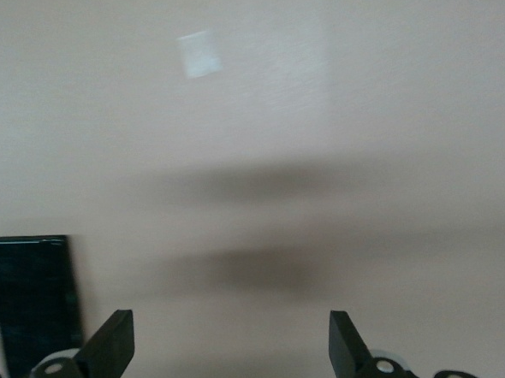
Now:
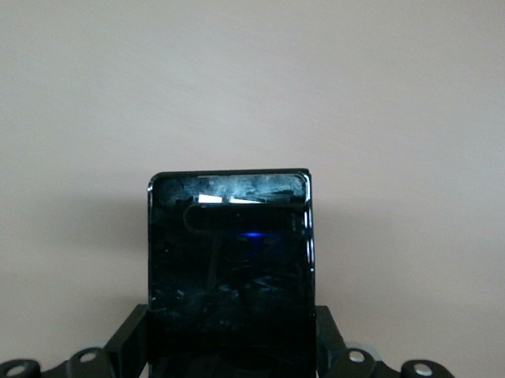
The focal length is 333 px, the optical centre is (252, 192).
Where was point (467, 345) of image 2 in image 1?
out of view
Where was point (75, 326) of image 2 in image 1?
[368, 264]
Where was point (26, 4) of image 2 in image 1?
[285, 27]
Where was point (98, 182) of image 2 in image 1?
[366, 150]
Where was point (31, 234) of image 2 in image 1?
[323, 203]
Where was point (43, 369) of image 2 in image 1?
on the gripper
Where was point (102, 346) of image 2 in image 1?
on the gripper
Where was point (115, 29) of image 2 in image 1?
[356, 23]
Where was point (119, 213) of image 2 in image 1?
[386, 170]
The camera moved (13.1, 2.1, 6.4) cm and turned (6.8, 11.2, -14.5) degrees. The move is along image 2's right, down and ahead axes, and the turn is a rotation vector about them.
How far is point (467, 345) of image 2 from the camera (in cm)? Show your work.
Same point in image 1: out of view, so can't triangulate
Depth ~ 23.7 cm
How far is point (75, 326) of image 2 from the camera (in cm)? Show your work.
Same point in image 1: (368, 264)
Lens distortion: small
With the camera's turn undone = (368, 264) rotated by (-6.8, -11.2, 14.5) degrees = (276, 321)
Parallax in x = 276 - 75 = 201 px
Pixels from centre = 276 - 252 = 24 px
Depth = (focal length * move right - pixels from centre * move ahead) / parallax = (333 * 13.1 - 24 * 6.4) / 201 = (4362.3 - 153.6) / 201 = 4208.7 / 201 = 20.9 cm
